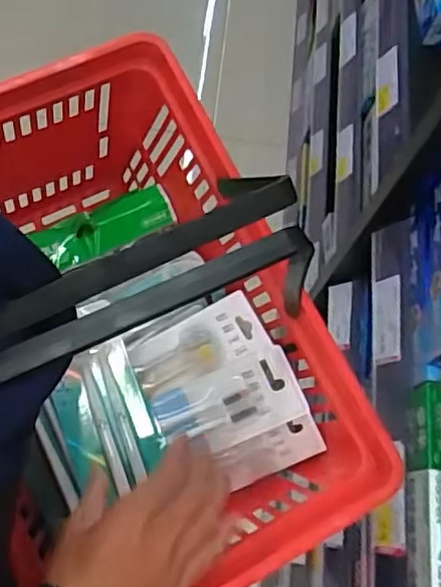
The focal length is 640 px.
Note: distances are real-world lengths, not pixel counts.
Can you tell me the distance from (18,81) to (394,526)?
52.7cm

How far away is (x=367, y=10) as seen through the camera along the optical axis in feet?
3.467

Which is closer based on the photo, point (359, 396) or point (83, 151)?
point (359, 396)

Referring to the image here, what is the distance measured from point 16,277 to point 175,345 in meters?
0.229

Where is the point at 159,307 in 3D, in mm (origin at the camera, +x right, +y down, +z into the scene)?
(-37, 7, 370)

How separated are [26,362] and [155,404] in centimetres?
22.1

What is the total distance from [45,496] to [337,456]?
0.242 m

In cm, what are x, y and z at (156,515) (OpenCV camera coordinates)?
(-4.4, 14.3, 42.8)

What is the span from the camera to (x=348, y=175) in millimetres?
1026

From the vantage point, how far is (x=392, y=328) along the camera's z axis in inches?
28.41

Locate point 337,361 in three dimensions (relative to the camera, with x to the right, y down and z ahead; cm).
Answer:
(8.7, 5.2, 53.1)

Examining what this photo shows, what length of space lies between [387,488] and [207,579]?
0.149 m

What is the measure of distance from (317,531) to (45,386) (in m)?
0.252

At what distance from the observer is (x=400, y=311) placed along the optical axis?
0.718 m

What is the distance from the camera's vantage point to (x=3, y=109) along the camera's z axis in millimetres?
506

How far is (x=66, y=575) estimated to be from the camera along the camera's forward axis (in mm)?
404

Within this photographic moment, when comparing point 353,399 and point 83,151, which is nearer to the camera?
point 353,399

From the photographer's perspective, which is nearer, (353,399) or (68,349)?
(68,349)

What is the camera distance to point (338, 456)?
0.560m

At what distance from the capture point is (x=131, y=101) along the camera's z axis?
569 millimetres

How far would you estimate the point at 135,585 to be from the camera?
0.411 m

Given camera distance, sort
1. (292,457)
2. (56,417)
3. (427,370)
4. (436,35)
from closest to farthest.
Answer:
(56,417) → (292,457) → (427,370) → (436,35)

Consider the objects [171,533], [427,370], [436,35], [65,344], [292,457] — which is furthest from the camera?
[436,35]
